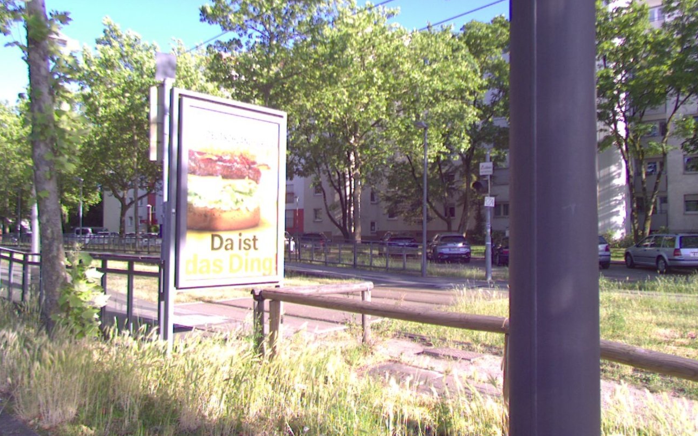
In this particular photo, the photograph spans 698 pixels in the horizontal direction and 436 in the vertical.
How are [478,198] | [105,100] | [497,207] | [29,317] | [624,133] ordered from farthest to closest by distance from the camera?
[497,207] > [478,198] > [624,133] > [105,100] > [29,317]

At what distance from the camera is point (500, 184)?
4617cm

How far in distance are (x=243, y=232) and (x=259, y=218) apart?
24 cm

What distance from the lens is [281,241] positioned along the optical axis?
6.27 m

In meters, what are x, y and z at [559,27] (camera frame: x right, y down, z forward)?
(0.76, -0.67, 1.96)

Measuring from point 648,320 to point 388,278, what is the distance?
9230 mm

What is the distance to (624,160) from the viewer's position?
123ft

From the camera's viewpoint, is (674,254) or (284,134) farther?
(674,254)

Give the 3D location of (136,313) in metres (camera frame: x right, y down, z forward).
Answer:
(-3.52, 1.54, 9.02)

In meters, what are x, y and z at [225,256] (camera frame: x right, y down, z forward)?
(-1.30, 0.39, 5.74)

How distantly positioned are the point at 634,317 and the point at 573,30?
7.76 m

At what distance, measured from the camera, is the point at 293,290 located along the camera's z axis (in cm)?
511

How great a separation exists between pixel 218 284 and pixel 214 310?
417cm

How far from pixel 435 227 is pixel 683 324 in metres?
42.4

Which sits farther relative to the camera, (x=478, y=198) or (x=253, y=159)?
(x=478, y=198)

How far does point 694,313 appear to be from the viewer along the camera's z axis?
9.07 metres

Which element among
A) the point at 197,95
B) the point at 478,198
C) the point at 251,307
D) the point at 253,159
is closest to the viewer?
the point at 197,95

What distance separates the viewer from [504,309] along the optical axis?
28.7 feet

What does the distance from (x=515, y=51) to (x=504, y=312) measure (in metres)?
7.09

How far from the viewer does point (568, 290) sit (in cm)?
1106

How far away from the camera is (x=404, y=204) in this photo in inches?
1862

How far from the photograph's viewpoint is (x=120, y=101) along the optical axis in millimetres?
29314

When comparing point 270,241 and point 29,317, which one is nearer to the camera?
point 270,241
